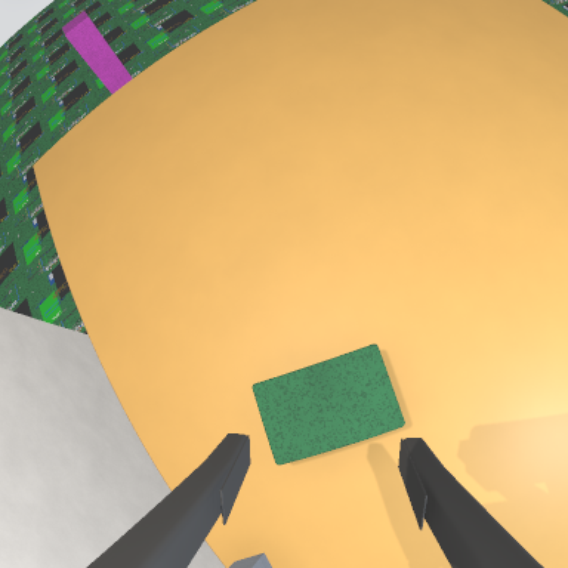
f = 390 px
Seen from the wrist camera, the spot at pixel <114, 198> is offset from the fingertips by 27 cm to the left.
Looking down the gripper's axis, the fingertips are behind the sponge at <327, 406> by 17 cm.
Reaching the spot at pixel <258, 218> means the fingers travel 7 cm to the left, 12 cm up and 28 cm forward.
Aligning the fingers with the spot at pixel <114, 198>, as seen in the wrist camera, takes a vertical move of 15 cm up.
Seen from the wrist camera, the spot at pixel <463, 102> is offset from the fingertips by 16 cm to the right.
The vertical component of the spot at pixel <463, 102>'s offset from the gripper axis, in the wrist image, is 26 cm up.
